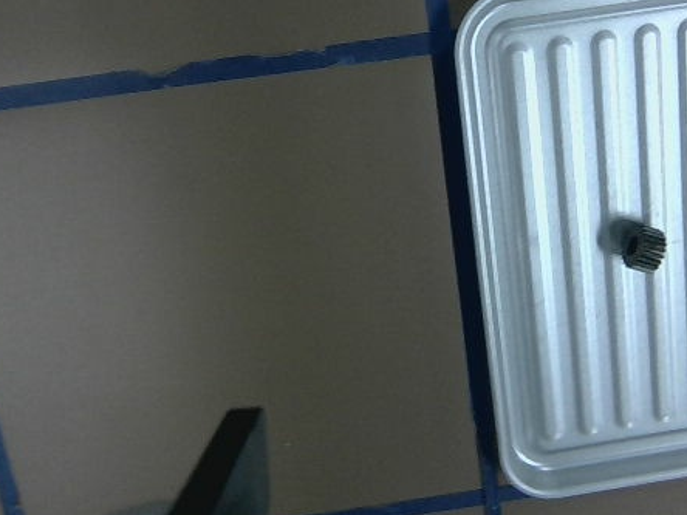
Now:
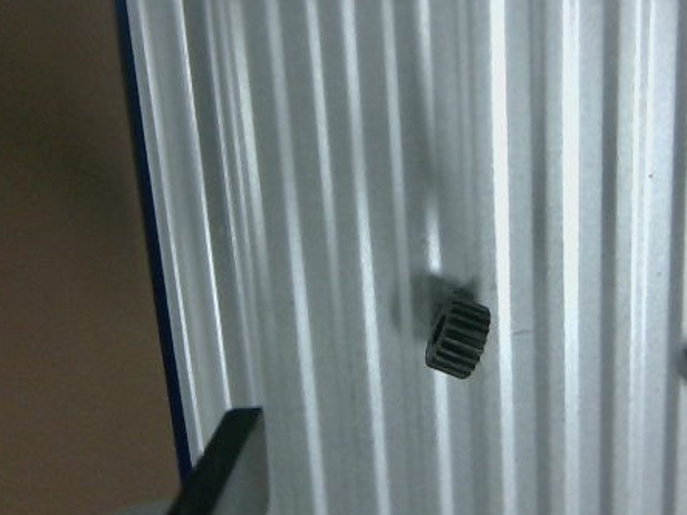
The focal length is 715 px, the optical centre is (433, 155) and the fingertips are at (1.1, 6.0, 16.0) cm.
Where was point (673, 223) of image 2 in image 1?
out of view
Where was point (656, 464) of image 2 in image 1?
out of view
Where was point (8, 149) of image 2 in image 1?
[371, 157]
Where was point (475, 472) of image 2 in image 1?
[649, 332]
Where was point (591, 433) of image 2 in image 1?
out of view
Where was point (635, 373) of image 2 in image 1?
out of view
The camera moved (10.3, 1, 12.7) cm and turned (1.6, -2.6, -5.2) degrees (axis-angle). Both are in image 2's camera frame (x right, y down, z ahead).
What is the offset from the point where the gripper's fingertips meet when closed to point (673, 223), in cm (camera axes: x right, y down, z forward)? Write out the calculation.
Match in image 1: out of view, so can't triangulate
Estimated depth ≈ 20.8 cm
Right of the camera = (x - centre x) * depth / focal length = (673 - 433) * 20.8 / 715 = 7.0 cm
Down from the camera = (y - centre y) * depth / focal length = (223 - 155) * 20.8 / 715 = 2.0 cm
From the fingertips = (right, down, depth) - fingertips = (7.0, 2.0, 20.8) - (1.1, 6.0, 16.0) = (5.9, -4.0, 4.8) cm
Would the fingertips close on that exact spot? no
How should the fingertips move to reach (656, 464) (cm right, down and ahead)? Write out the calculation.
Match in image 1: out of view, so can't triangulate
Estimated depth ≈ 22.6 cm
Right of the camera = (x - centre x) * depth / focal length = (656 - 433) * 22.6 / 715 = 7.0 cm
Down from the camera = (y - centre y) * depth / focal length = (464 - 155) * 22.6 / 715 = 9.8 cm
From the fingertips = (right, down, depth) - fingertips = (7.0, 9.8, 22.6) - (1.1, 6.0, 16.0) = (5.9, 3.8, 6.6) cm
Would the fingertips close on that exact spot? no
